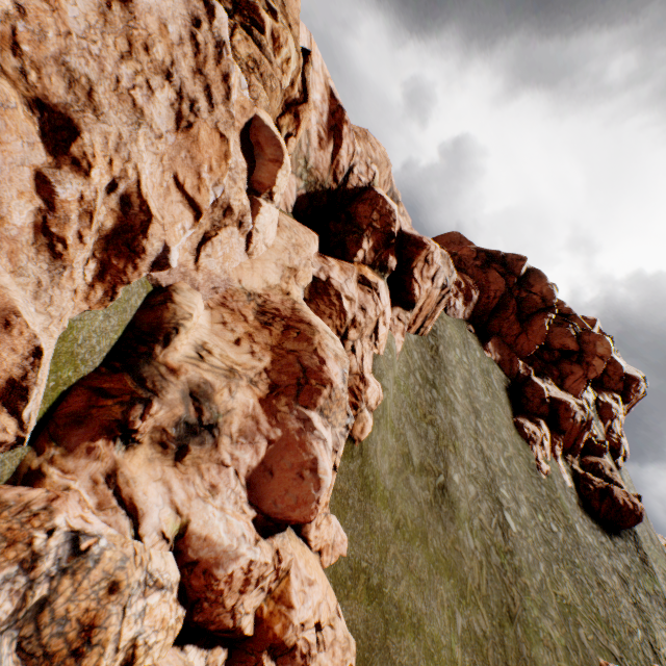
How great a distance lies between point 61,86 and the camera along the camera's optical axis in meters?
4.89

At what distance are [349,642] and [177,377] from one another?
10601 mm

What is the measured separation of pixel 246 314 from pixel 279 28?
1021 centimetres

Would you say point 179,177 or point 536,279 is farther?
point 536,279

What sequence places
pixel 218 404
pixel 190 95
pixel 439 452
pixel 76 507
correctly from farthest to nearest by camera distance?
pixel 439 452 → pixel 218 404 → pixel 190 95 → pixel 76 507

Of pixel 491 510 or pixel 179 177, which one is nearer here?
pixel 179 177

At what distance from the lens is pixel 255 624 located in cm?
852

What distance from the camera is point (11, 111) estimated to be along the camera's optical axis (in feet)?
14.6

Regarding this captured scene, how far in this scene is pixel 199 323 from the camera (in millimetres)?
9398

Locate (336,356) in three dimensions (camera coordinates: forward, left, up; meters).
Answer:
(11.13, -0.12, -0.78)

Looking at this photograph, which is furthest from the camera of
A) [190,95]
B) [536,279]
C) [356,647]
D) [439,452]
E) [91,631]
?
[536,279]

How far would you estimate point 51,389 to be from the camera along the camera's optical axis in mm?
6215

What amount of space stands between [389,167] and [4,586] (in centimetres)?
2580

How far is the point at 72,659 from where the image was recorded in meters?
4.79

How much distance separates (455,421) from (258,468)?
64.5ft

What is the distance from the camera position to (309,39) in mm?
16062

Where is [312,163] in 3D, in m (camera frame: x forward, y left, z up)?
(18.41, 1.12, 9.35)

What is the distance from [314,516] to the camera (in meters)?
8.43

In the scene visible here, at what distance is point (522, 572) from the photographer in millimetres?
22078

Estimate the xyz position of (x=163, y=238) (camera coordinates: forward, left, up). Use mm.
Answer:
(6555, 3329, 1854)

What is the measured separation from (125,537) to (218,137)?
779 cm

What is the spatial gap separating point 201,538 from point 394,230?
59.5 feet
